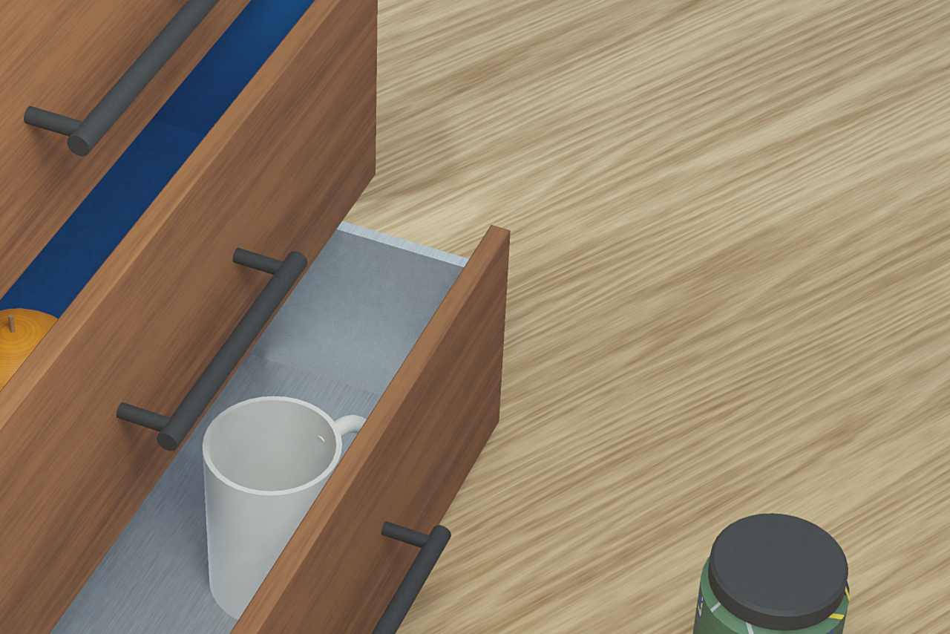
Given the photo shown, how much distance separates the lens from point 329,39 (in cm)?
133.1

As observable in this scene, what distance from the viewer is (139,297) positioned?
46.84 inches

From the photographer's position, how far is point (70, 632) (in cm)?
142.0

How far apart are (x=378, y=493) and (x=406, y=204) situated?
40.4 cm

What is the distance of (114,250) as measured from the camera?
1175 millimetres

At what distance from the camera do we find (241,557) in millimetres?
1393

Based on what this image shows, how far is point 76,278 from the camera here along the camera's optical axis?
139.0 centimetres

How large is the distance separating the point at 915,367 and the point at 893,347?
0.070 feet

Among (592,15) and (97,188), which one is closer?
(97,188)

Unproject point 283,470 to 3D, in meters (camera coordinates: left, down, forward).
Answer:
(0.109, 0.087, 1.445)

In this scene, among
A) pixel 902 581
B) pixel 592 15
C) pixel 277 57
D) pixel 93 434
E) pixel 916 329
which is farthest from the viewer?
pixel 592 15

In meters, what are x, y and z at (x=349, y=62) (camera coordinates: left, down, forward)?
(0.068, -0.137, 1.370)

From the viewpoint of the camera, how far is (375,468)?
1334 millimetres

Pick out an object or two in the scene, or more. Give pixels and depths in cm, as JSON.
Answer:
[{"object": "jar", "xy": [773, 579], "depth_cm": 130.4}]

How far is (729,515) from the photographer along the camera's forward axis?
1.518 m

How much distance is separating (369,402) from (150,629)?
0.722 ft

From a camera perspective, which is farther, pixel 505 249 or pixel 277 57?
pixel 505 249

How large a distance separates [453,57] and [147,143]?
1.362 ft
